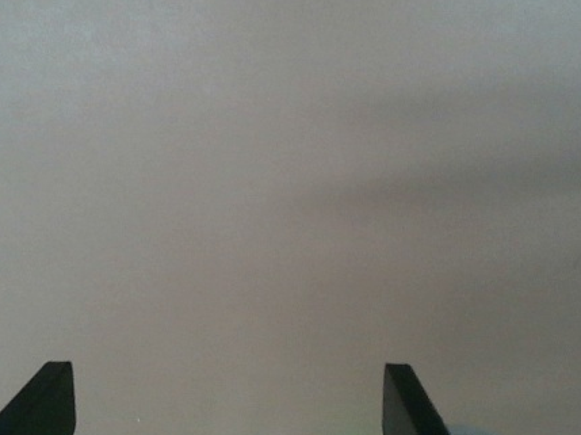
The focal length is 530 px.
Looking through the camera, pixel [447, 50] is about 59.2 cm away.
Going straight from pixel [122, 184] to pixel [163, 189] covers 4.8 cm.
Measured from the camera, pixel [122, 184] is 60.9 cm away.
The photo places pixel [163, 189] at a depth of 61.2 cm.
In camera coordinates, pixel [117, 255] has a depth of 63.2 cm.
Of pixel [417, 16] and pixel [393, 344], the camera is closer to pixel [417, 16].
